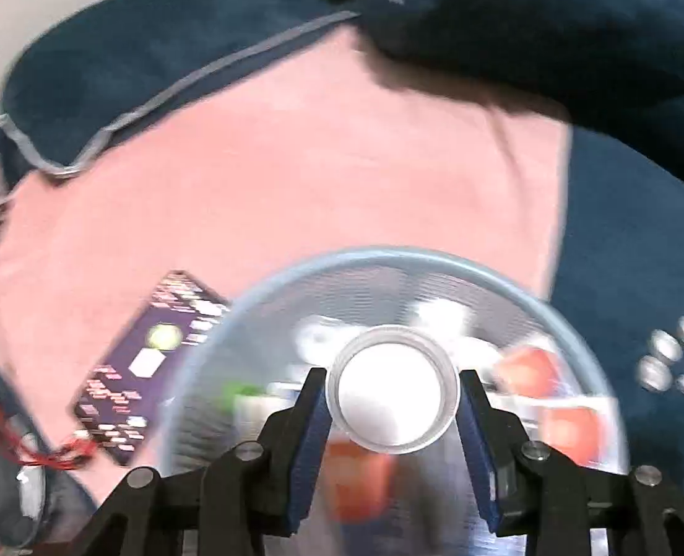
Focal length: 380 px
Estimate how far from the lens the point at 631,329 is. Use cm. Maybe 29.2 cm.
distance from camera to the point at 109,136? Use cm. 36.6 cm or so.
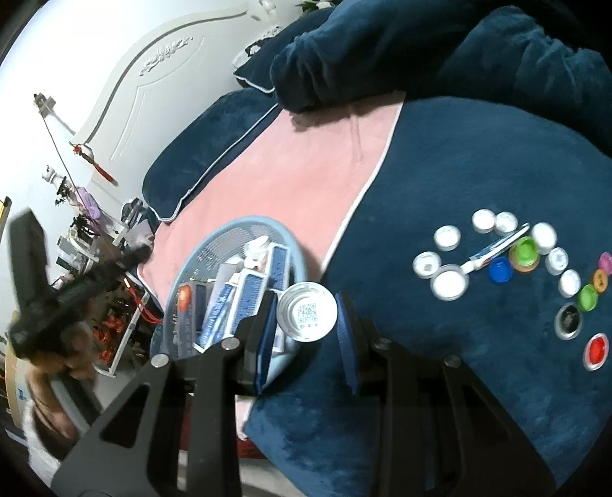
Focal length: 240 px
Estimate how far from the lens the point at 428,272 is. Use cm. Maybe 24.0 cm.
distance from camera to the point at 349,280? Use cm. 29.7 cm or so.
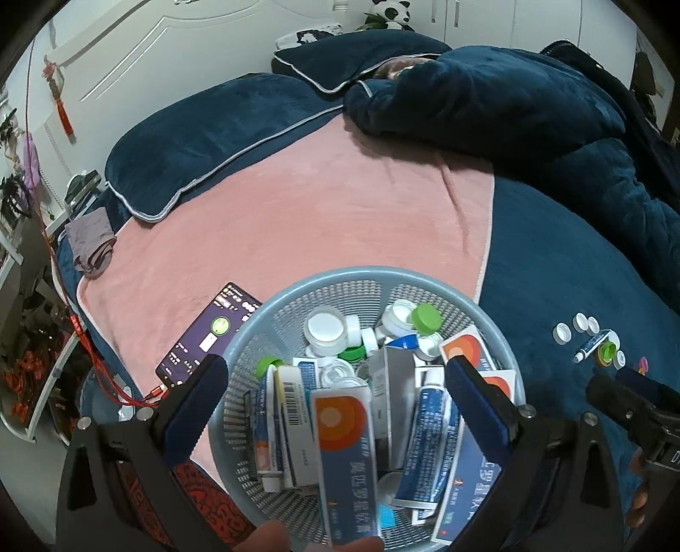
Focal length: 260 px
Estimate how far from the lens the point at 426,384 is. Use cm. Maybe 17.0 cm.
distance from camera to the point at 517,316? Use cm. 29.4 cm or so.
